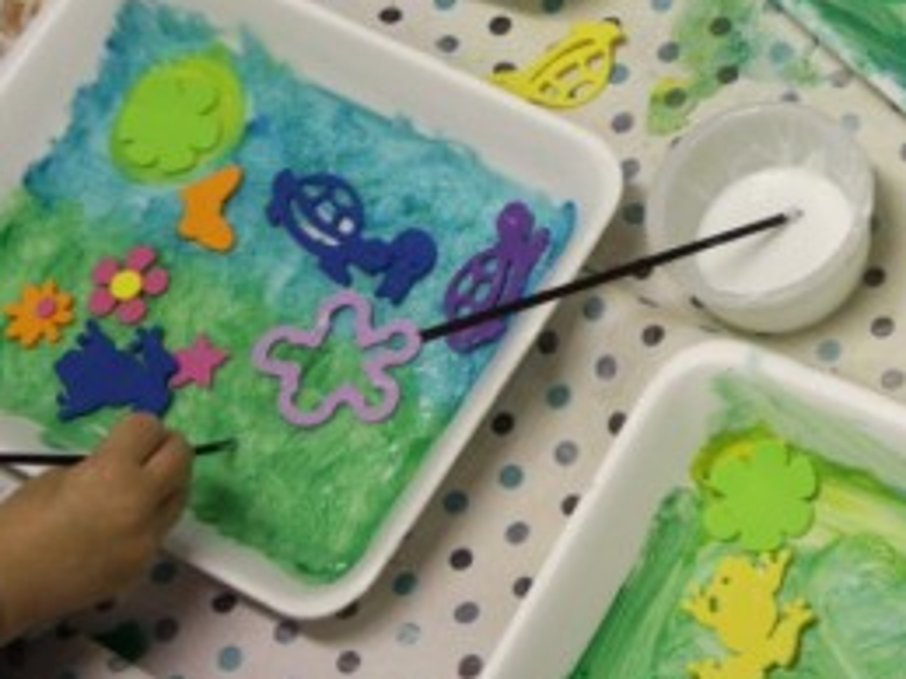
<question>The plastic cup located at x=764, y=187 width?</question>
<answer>About 7.0 centimeters.</answer>
